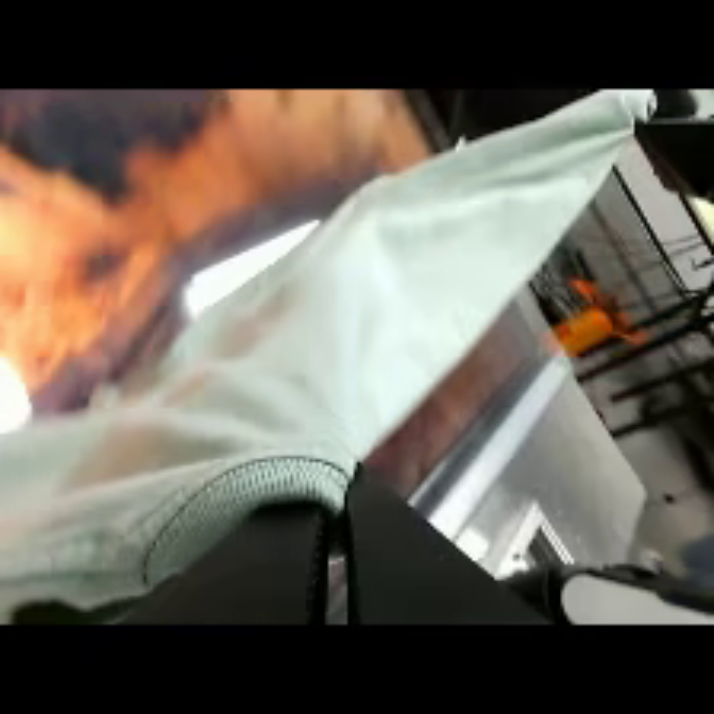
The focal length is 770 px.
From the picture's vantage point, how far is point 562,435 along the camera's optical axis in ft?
3.743

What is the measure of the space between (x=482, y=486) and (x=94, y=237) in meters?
0.544

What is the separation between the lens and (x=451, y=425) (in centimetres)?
95.5

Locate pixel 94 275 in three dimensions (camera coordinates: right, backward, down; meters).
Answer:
(-0.200, -0.639, -0.078)

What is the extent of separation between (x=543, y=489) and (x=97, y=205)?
2.254ft

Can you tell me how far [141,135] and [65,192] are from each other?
0.126 m

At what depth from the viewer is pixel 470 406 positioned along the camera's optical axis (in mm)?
1001

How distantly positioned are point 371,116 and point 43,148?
55.4 centimetres

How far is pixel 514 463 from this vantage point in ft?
3.323

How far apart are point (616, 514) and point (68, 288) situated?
2.907 feet

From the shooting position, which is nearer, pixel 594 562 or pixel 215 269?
pixel 215 269

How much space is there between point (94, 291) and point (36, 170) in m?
0.114

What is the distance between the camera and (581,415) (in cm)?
121.2

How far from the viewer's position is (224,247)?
0.764 metres

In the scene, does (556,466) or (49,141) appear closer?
(49,141)

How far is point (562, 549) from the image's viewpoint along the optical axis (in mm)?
976

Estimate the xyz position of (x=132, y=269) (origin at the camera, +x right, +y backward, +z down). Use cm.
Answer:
(-17.6, -67.0, -8.7)

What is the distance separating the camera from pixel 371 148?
1.042 m

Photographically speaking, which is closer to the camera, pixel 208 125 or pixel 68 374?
pixel 68 374

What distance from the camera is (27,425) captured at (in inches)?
21.36

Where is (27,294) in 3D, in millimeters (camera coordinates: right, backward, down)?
(-235, -588, -57)
